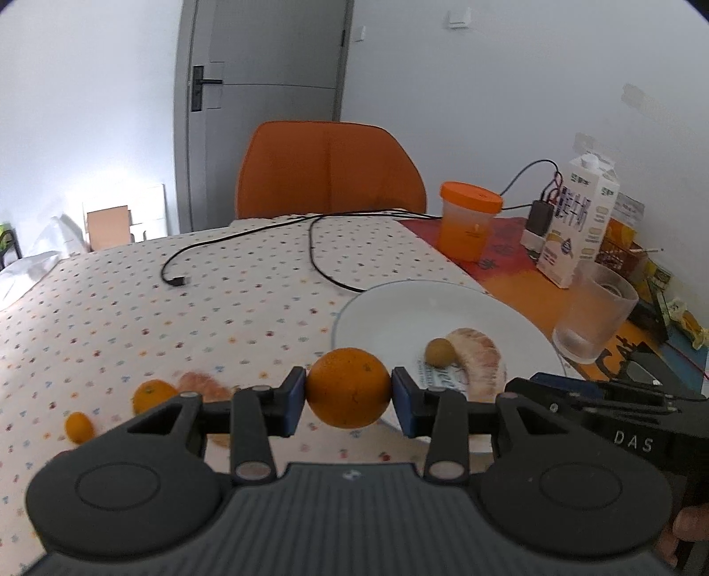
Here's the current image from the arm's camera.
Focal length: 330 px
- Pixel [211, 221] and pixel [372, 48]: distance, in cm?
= 120.0
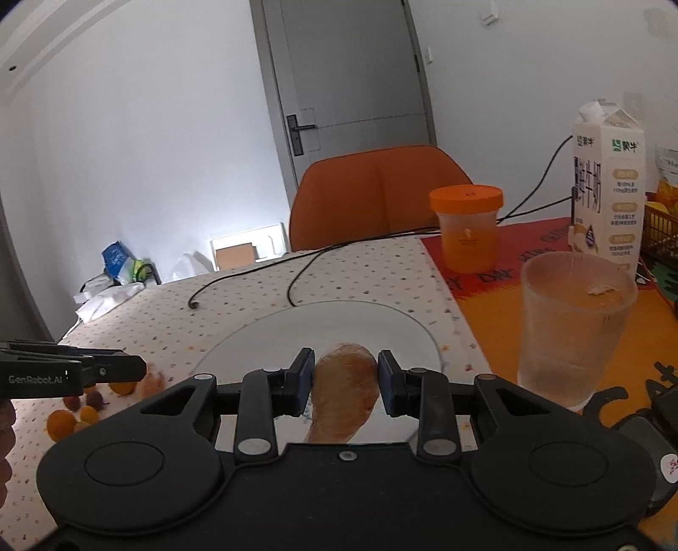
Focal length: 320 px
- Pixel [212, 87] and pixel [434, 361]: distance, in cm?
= 184.9
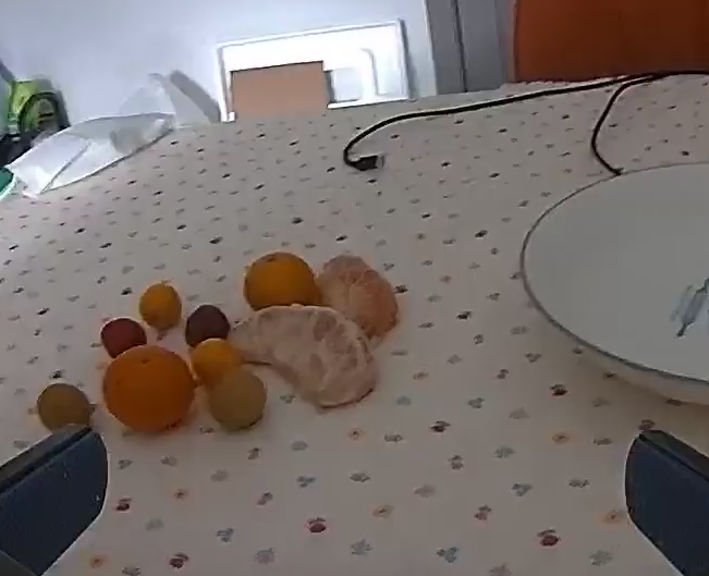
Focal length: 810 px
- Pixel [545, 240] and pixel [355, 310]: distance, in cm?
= 10.2
